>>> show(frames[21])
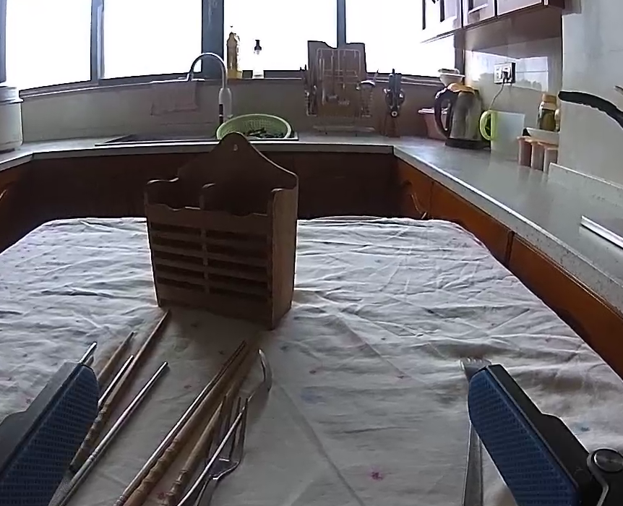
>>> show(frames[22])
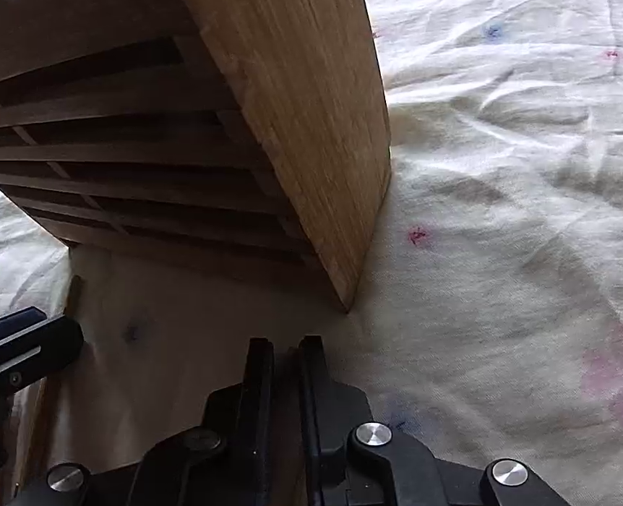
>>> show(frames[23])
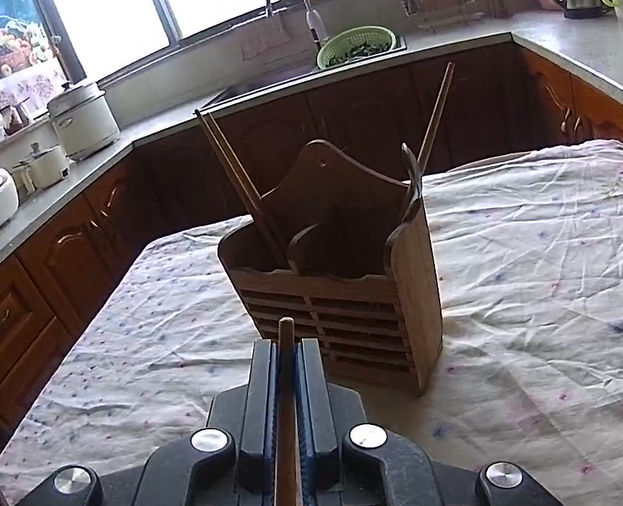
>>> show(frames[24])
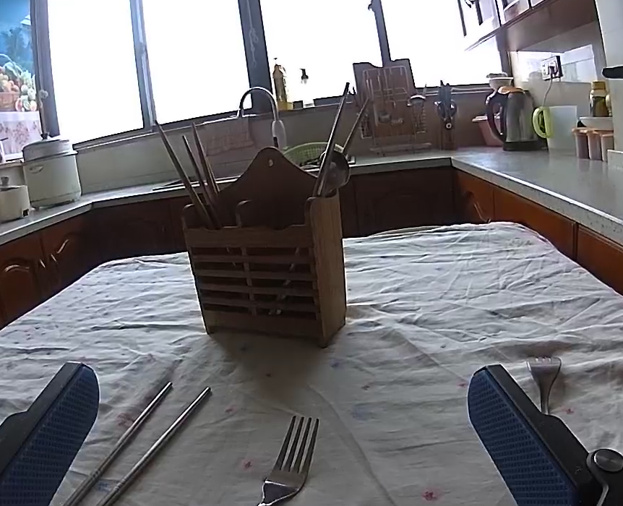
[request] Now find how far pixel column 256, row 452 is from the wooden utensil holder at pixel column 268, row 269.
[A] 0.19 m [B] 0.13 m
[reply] A
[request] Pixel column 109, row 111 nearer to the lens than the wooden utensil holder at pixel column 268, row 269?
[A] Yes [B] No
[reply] B
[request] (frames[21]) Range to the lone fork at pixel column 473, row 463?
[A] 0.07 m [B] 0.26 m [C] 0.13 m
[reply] B
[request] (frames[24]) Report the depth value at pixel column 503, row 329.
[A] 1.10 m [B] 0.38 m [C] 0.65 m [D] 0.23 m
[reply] B
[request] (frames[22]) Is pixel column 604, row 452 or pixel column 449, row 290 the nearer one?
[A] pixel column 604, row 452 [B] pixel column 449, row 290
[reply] A
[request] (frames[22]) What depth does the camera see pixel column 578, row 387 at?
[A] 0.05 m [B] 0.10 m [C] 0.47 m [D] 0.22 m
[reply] B
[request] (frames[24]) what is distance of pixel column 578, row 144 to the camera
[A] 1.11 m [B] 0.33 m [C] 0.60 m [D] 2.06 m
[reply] A
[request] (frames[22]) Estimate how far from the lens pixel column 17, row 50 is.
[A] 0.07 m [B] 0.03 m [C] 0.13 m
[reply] A
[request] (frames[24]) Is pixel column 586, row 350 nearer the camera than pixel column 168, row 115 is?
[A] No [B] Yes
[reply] B
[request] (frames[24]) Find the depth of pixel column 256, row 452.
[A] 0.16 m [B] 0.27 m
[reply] B
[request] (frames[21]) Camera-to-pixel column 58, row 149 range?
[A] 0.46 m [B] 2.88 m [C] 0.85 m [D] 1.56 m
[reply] D
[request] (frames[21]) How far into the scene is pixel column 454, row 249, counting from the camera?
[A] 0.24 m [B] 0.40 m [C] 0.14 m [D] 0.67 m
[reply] D
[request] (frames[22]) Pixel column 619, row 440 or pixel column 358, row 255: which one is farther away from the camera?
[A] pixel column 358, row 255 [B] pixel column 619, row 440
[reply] A
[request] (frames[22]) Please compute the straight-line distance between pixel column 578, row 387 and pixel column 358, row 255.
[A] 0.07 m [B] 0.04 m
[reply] A
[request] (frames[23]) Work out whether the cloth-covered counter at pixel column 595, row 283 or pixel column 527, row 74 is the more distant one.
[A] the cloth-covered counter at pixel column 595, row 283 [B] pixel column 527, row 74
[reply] B
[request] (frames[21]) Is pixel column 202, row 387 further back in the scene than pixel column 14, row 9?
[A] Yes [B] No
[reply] B
